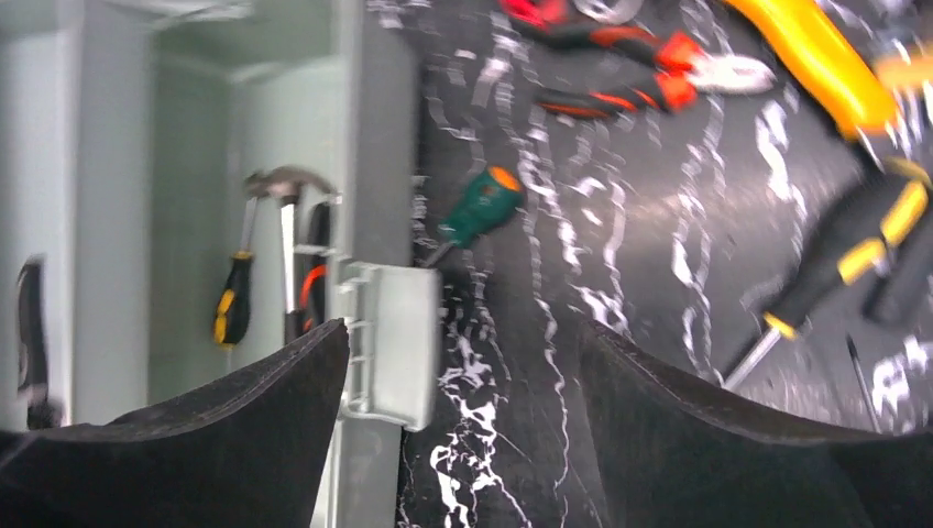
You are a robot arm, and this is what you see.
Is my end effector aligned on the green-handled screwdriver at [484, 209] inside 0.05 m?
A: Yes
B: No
B: No

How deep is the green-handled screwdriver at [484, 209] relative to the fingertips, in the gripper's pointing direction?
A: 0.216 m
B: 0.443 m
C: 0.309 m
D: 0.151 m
D: 0.151 m

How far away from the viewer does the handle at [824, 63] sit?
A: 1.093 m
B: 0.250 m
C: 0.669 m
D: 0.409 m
B: 0.250 m

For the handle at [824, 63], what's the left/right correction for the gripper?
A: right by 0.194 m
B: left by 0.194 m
A: right by 0.194 m

